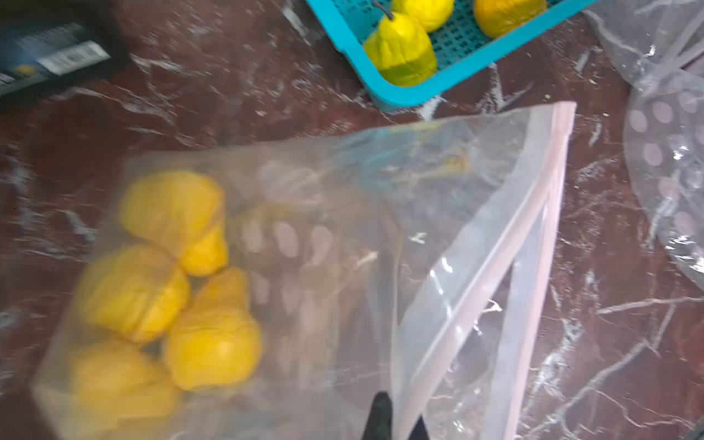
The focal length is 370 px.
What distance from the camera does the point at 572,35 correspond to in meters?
0.41

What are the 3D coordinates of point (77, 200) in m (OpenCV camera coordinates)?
(-0.230, -0.017, 0.343)

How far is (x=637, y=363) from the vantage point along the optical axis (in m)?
0.35

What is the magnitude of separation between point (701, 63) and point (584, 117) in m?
0.17

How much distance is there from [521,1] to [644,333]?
1.122 feet

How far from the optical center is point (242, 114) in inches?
14.36

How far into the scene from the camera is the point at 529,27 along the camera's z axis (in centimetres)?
28.2

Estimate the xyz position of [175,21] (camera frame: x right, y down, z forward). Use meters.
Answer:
(-0.171, -0.184, 0.375)

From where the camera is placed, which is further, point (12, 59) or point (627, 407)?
point (627, 407)

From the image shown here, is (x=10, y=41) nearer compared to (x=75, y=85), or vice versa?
(x=10, y=41)

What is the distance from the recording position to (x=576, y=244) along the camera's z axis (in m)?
0.37

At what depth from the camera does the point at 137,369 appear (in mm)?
277

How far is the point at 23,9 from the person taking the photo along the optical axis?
0.26 metres

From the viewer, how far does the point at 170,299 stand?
0.28m

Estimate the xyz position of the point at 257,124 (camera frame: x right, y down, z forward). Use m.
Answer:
(-0.088, -0.088, 0.365)

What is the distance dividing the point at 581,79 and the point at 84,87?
51.6 cm

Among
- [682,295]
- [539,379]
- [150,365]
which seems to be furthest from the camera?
[682,295]

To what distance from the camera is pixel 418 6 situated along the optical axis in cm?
33.7

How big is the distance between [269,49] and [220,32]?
0.163 feet

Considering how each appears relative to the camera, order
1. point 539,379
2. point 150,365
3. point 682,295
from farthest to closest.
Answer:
point 682,295
point 539,379
point 150,365

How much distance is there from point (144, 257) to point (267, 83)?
184 mm

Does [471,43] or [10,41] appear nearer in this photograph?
[10,41]

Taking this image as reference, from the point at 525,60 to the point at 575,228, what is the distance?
0.618 feet
